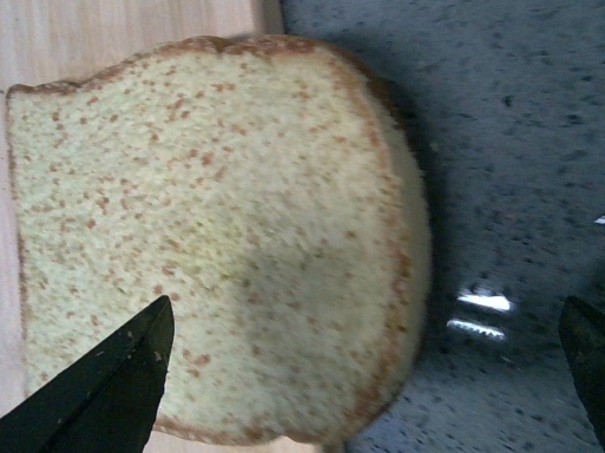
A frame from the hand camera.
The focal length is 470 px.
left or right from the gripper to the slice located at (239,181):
left
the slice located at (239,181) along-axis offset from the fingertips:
3 cm
